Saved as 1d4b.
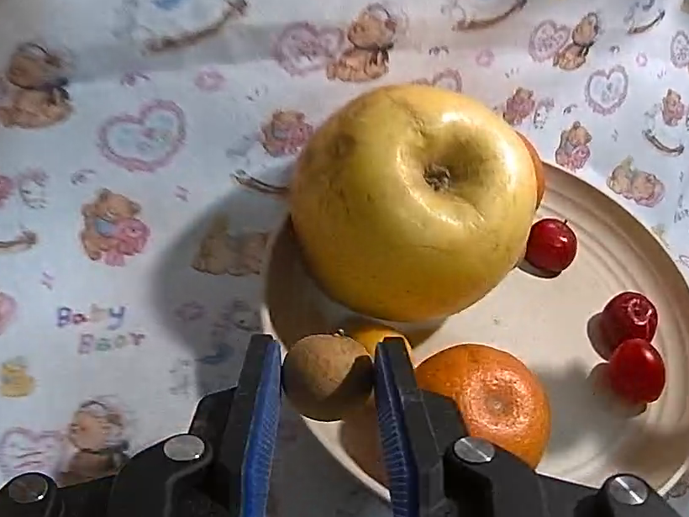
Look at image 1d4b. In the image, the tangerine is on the right.
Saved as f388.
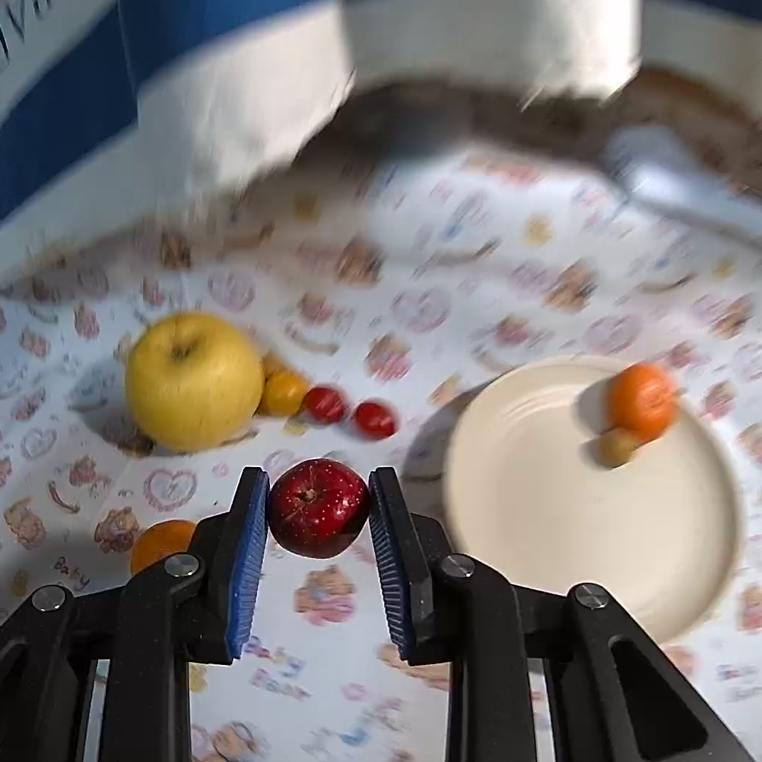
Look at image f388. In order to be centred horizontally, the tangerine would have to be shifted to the left.
